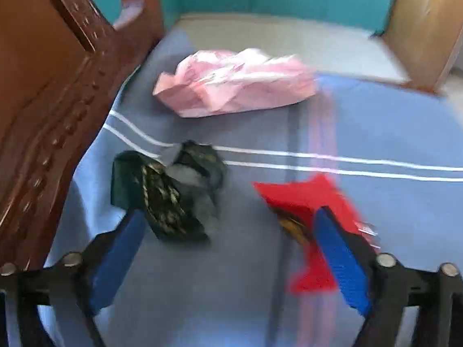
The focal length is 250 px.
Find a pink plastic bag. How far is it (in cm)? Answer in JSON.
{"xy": [209, 83], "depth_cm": 17.0}
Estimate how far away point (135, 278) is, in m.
0.128
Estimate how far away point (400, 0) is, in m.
0.996
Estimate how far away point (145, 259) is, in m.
0.136
